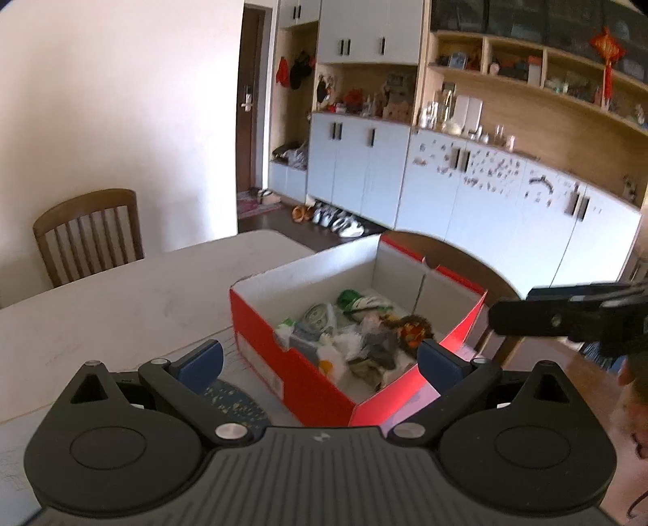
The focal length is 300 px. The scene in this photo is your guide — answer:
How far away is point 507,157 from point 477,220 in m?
0.460

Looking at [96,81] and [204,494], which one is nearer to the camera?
[204,494]

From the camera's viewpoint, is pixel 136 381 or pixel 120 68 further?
pixel 120 68

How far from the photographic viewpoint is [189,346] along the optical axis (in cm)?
39.5

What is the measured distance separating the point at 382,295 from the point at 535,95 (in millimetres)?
1924

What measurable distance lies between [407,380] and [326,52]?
2615mm

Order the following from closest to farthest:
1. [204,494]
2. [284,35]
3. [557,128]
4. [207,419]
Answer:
[204,494] → [207,419] → [557,128] → [284,35]

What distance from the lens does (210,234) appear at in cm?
142.1

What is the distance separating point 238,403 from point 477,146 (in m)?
1.854

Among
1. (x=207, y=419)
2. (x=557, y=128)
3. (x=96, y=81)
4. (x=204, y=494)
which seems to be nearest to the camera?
(x=204, y=494)

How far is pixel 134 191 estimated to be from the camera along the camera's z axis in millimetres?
968

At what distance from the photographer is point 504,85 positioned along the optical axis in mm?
1441

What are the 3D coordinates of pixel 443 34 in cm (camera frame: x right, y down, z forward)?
(80.6, -155.8, 143.1)

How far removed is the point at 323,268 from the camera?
450 mm

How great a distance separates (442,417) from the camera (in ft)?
0.208

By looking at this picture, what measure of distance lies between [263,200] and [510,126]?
2.332 metres

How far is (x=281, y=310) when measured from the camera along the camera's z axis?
42.2 cm

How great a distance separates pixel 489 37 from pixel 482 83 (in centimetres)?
39.7

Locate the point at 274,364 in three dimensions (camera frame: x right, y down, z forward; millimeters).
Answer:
(-49, 101, 309)

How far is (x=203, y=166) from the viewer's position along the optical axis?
4.050 feet

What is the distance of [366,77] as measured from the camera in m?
2.256

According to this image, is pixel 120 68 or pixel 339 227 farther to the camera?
pixel 339 227

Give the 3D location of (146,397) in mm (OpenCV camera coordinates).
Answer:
(-58, 42, 82)
